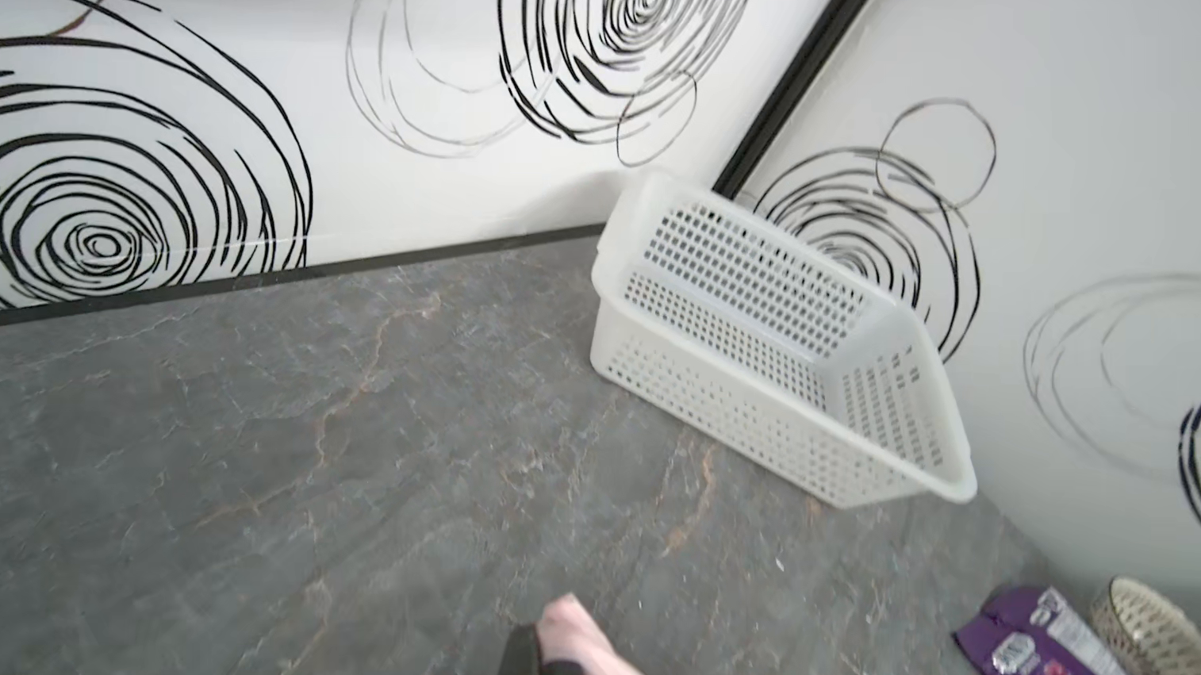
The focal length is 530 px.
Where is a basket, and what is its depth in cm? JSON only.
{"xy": [745, 331], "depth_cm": 63.8}
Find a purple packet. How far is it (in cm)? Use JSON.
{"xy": [1046, 662], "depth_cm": 44.1}
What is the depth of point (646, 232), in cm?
62.2
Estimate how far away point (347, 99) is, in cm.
42.3
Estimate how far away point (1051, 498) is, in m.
0.606
